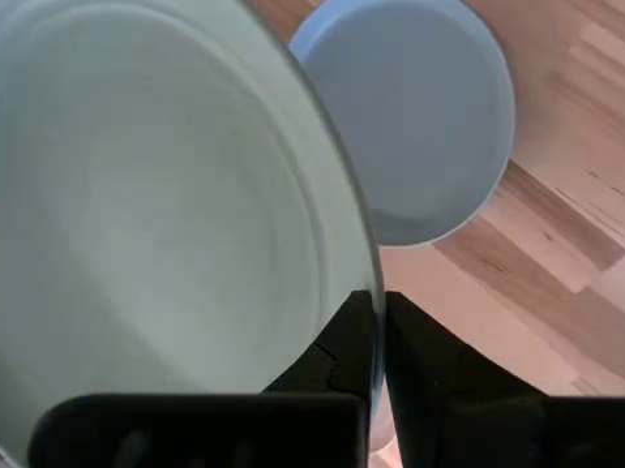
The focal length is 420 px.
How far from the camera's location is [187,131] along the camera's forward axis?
0.14 metres

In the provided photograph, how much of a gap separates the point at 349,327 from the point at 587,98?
247mm

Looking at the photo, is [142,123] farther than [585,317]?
No

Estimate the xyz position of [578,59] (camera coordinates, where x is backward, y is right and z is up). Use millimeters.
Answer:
(-239, 158, 104)

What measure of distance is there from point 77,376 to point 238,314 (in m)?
0.09

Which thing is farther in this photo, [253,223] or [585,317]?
[585,317]

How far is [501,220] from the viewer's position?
0.29 metres

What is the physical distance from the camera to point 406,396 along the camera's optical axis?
78 millimetres

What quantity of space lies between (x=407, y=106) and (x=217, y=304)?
21.8 cm

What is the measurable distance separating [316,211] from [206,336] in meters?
0.07

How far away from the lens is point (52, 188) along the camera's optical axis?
0.17 meters

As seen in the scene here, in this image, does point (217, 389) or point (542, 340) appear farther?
point (542, 340)

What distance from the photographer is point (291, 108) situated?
0.10 m

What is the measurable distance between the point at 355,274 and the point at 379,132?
23.6cm

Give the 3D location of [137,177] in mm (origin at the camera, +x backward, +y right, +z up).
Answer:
(-152, -61, 20)

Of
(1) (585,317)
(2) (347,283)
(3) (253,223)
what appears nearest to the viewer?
(2) (347,283)

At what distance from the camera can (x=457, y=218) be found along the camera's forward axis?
0.29m

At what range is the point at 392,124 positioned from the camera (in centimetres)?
31.5

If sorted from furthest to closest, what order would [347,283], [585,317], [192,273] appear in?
[585,317] > [192,273] > [347,283]

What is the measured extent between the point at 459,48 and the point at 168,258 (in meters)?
0.23

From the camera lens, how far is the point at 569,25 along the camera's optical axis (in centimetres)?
23.7

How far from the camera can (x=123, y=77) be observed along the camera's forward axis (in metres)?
0.14

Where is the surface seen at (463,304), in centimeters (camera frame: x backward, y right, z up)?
(-32.9, 12.1, -5.6)
